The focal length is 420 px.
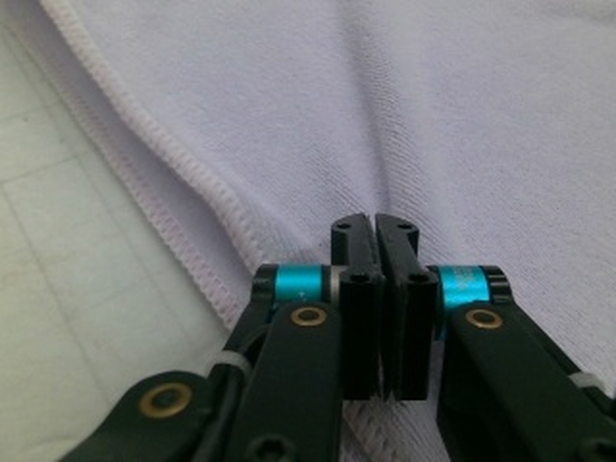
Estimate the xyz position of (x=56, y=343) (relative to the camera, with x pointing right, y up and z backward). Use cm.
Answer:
(-5.7, -2.6, -9.8)

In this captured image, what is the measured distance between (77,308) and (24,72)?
0.091m

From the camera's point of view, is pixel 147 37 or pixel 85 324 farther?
pixel 147 37

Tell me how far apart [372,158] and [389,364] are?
0.240 feet

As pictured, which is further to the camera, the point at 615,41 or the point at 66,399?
the point at 615,41

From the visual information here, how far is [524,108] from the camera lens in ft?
0.563

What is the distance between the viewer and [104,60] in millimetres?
119

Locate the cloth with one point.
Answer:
[501,145]

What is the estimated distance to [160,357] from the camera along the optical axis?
99 mm

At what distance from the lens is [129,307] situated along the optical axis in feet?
0.343

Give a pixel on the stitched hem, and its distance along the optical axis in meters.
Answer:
[199, 183], 0.099 meters

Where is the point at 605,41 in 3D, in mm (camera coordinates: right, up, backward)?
(159, 102, -213)

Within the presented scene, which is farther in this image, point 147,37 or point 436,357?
point 147,37

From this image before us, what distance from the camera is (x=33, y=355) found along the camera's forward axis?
0.096 metres

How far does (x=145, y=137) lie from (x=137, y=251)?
0.098ft

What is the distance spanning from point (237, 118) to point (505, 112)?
0.364 ft

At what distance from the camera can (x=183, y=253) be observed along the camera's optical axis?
0.357 ft

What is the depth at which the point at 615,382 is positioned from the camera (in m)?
0.093

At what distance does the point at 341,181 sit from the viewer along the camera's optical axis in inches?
4.78
